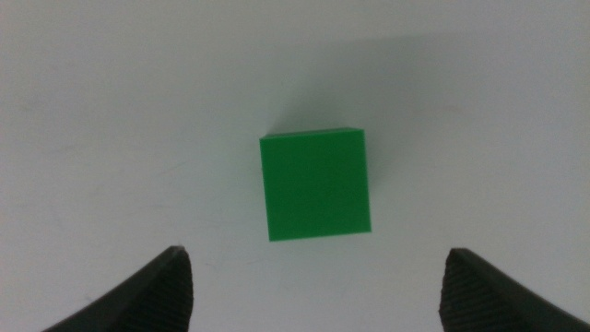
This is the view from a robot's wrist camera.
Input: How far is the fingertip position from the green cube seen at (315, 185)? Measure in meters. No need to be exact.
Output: 0.08 m
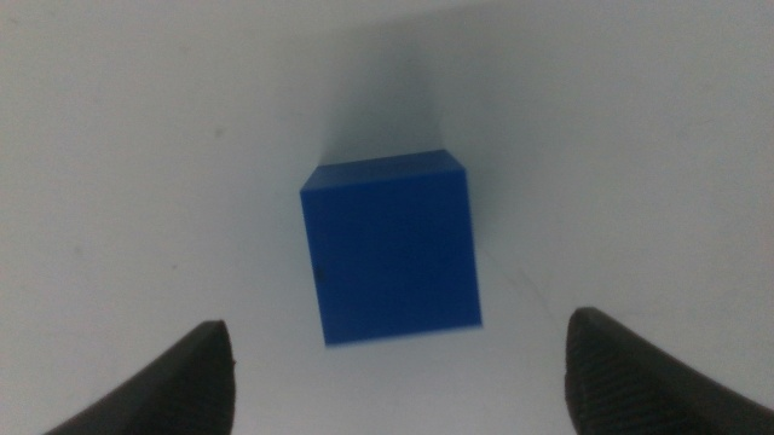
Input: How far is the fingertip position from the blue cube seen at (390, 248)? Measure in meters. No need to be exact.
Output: 0.05 m
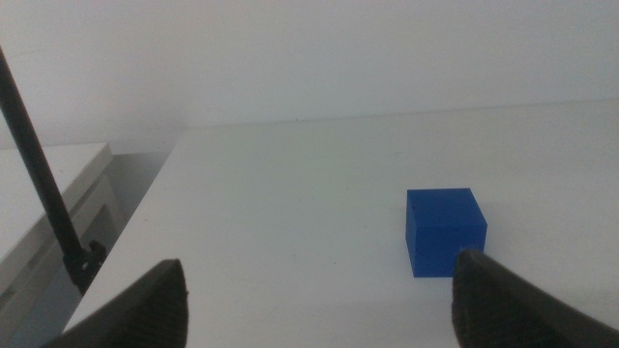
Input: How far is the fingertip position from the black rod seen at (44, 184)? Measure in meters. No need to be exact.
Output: 0.40 m
